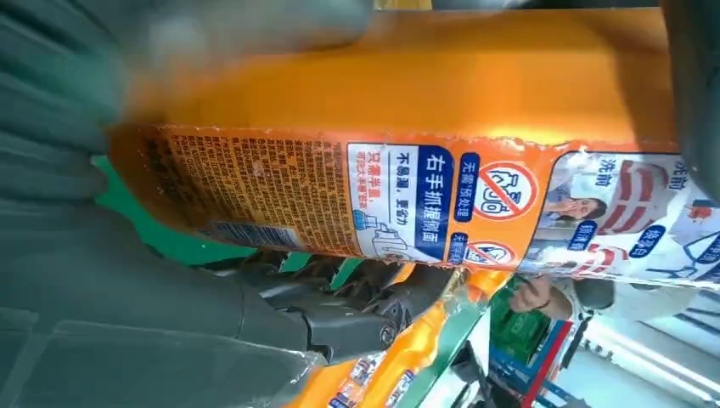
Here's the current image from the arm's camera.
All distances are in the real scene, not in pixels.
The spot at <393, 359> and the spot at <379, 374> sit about 24 millimeters from each other.
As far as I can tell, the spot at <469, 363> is 905 millimeters from the camera.
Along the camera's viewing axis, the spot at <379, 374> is 424 millimeters out.
